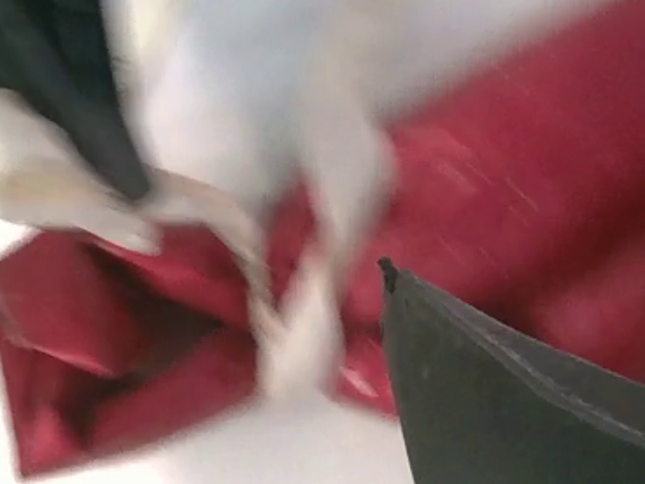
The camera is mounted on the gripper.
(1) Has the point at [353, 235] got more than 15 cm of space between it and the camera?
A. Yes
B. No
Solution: A.
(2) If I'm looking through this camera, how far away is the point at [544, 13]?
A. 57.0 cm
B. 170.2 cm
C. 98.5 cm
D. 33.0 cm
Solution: D.
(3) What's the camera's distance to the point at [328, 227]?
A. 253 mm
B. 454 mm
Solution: A.
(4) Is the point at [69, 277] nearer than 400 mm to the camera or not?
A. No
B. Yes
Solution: B.
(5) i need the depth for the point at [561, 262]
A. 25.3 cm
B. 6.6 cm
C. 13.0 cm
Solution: A.
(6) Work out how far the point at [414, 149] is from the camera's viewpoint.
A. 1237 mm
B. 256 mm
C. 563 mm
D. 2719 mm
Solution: B.
